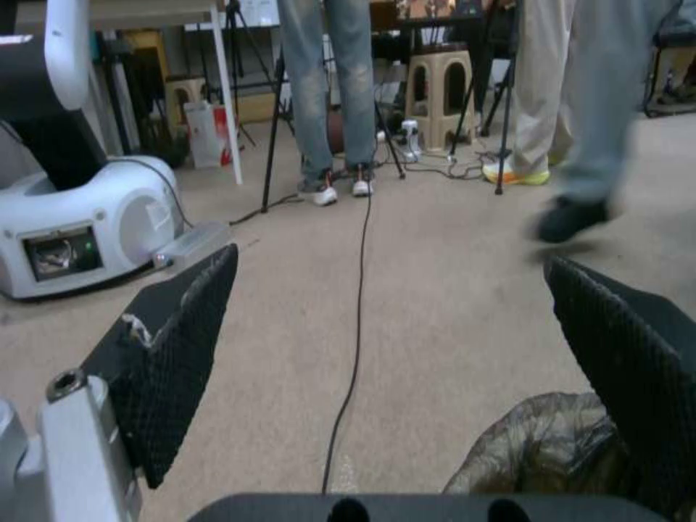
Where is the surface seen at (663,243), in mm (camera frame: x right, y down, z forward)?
(970, -43, 1081)

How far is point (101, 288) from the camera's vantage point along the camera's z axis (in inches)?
45.85

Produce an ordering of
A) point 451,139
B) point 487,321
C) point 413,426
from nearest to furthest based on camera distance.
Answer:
1. point 413,426
2. point 487,321
3. point 451,139

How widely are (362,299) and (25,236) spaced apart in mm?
1012

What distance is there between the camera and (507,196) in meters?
1.516

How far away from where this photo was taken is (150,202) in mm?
1221

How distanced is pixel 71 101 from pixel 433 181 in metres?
1.449

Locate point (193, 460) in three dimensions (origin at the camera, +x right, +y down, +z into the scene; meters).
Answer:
(-0.259, 0.250, 0.596)

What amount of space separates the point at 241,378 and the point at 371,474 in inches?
13.14

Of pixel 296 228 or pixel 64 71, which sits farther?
pixel 296 228

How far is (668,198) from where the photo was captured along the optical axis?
136.1 cm

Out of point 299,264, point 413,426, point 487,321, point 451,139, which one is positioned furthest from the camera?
point 451,139

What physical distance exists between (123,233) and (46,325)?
0.286 m

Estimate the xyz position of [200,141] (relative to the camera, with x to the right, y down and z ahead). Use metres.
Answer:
(-1.051, -0.651, 2.542)

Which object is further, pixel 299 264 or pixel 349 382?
pixel 299 264

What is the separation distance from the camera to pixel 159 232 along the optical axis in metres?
1.259

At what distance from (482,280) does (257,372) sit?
24.77 inches

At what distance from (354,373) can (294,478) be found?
219mm

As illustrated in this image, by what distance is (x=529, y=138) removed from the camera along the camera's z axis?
1.540m

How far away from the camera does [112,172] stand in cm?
121.2

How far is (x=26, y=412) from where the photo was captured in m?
0.723

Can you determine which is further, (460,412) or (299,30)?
(299,30)

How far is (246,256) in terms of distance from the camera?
1.245m
